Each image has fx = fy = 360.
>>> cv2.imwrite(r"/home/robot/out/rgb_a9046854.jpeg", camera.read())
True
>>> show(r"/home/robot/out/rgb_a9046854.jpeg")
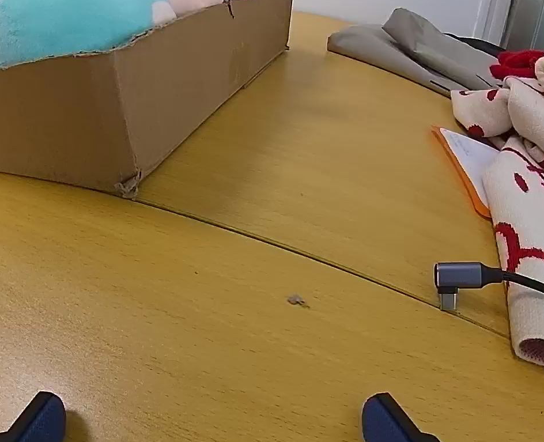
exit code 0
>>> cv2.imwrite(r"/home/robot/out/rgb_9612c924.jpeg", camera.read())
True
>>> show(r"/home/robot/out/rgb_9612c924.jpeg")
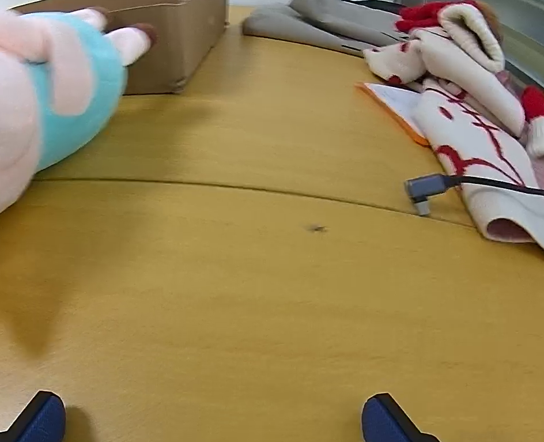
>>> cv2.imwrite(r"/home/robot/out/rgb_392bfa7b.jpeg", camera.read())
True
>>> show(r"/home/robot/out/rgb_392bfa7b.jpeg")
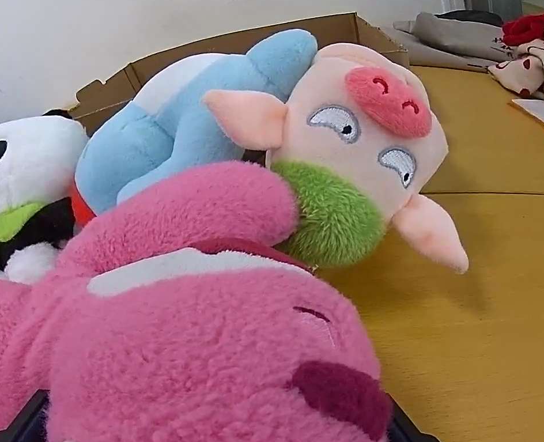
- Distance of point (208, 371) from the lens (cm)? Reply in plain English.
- About 7.1 cm from the camera.
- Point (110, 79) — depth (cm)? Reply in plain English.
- I'd say 53.5 cm.
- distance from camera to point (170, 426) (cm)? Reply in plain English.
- It's about 6.2 cm away.
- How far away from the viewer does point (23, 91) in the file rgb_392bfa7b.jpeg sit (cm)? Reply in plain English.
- The camera is 98.2 cm from point (23, 91) in the file rgb_392bfa7b.jpeg.
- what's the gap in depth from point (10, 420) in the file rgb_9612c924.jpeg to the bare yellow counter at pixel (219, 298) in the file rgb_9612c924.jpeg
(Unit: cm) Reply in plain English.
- Something like 5.3 cm.
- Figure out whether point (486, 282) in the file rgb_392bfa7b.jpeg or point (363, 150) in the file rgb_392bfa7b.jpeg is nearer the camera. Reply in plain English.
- Point (363, 150) in the file rgb_392bfa7b.jpeg, I think.
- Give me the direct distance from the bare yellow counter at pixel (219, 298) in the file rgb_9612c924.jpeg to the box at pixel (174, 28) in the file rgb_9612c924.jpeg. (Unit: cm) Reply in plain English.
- roughly 21.5 cm
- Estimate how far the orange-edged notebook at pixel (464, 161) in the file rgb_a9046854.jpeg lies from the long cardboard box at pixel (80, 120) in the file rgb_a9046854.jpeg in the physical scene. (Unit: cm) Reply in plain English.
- About 26.6 cm.
